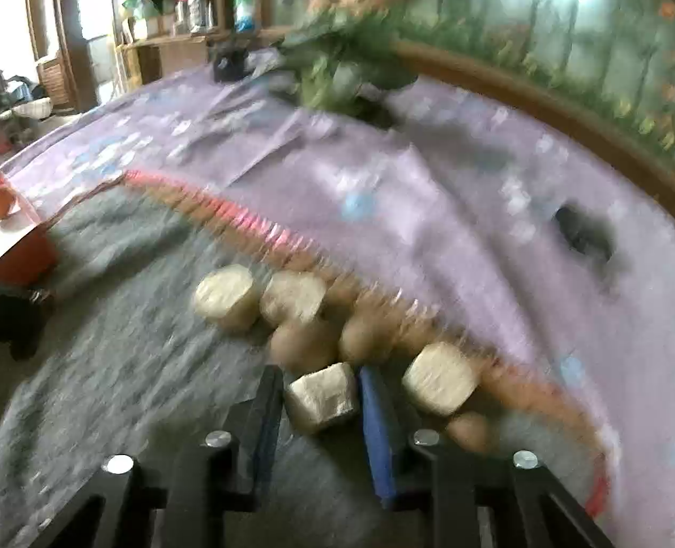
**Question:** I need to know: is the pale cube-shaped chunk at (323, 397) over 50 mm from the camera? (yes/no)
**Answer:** yes

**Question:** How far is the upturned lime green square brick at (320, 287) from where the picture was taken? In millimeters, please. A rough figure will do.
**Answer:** I don't see an upturned lime green square brick.

